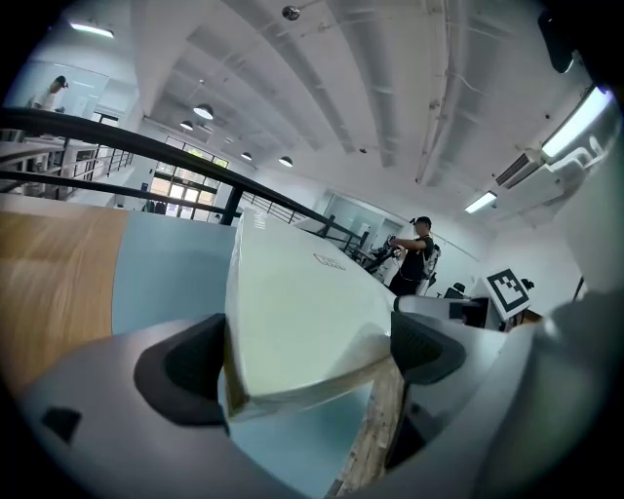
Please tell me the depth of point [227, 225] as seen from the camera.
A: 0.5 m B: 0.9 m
B
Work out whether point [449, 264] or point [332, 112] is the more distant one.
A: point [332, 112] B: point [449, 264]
B
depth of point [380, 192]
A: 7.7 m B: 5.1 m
B
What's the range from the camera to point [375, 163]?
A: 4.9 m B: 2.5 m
A
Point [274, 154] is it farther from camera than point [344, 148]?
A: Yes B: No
A
